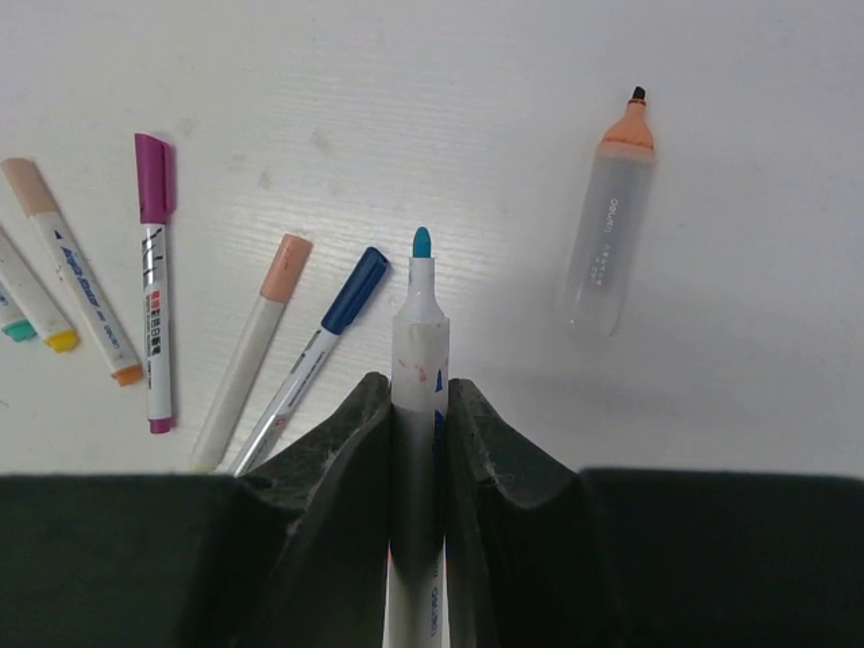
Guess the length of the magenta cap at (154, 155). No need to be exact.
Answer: 4 cm.
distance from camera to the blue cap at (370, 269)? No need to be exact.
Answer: About 23 cm from the camera.
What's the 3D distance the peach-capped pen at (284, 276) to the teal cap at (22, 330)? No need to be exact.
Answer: It's about 14 cm.
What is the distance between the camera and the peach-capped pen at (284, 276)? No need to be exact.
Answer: 24 cm or so.
